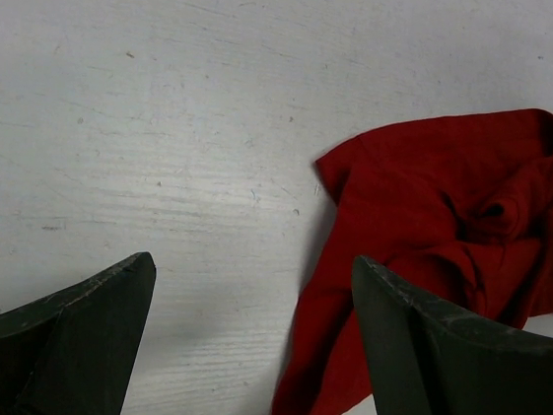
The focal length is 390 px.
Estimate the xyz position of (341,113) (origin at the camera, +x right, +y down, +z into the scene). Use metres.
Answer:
(0.041, -0.060, 0.251)

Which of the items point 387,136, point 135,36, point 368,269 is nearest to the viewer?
point 368,269

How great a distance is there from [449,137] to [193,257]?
0.671ft

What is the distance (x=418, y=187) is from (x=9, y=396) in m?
0.227

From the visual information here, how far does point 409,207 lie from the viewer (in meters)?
0.239

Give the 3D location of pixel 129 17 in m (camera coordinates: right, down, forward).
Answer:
(-0.076, -0.098, 0.199)

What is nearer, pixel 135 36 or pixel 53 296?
pixel 53 296

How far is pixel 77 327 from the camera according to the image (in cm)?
8.9

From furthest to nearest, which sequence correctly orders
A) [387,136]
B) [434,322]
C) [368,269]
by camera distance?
[387,136] > [368,269] > [434,322]

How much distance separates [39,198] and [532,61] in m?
0.396

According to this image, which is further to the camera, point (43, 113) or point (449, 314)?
point (43, 113)

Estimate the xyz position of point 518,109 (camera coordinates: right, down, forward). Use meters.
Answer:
(0.203, -0.082, 0.331)

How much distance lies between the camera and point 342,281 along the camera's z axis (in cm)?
22.6

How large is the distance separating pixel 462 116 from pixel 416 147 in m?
0.058

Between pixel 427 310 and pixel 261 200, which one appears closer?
pixel 427 310

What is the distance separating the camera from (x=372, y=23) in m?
0.271

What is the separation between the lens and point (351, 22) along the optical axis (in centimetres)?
26.3

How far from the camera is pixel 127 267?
123 mm

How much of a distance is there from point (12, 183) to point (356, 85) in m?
0.205

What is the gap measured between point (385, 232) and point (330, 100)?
90 mm

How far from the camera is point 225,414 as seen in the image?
0.647ft

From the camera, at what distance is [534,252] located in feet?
0.880

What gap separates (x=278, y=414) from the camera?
204 mm
